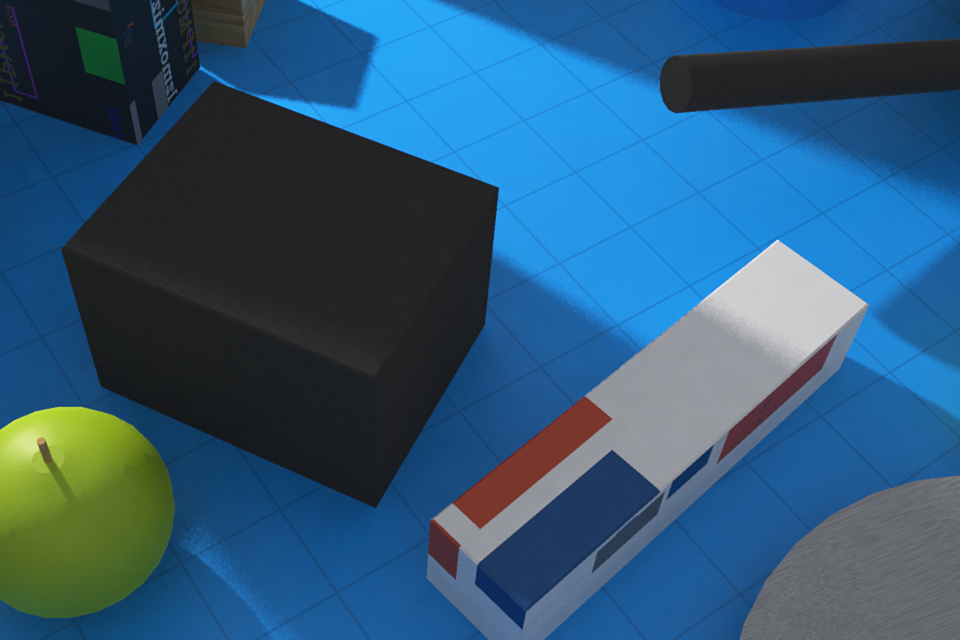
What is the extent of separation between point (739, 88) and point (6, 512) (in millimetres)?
303

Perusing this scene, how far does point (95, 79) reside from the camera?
1.733 ft

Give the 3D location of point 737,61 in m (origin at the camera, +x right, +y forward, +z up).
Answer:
(0.099, 0.500, 0.099)

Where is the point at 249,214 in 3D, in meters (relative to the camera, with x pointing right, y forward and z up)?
(-0.076, 0.427, 0.035)

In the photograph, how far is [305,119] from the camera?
1.497 feet

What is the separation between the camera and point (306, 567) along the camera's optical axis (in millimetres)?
434

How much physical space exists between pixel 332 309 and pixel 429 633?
111mm

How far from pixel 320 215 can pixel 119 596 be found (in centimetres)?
13.6

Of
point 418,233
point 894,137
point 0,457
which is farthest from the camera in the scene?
point 894,137

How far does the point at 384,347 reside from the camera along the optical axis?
396mm

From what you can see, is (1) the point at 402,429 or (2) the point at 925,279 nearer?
(1) the point at 402,429

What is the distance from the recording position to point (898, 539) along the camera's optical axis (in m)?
0.437

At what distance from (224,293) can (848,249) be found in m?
0.269

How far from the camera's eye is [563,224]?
0.538 metres

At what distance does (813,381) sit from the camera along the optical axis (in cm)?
47.9

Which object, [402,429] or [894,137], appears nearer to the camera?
[402,429]

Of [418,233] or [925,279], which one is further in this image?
[925,279]

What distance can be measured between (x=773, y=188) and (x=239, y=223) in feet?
0.808

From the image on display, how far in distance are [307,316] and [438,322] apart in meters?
0.051

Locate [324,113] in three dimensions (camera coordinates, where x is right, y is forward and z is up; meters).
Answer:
(-0.068, 0.571, 0.091)

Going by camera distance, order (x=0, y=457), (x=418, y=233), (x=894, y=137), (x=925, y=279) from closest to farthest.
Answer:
(x=0, y=457)
(x=418, y=233)
(x=925, y=279)
(x=894, y=137)

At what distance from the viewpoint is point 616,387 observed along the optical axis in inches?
17.24

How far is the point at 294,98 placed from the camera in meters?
0.576
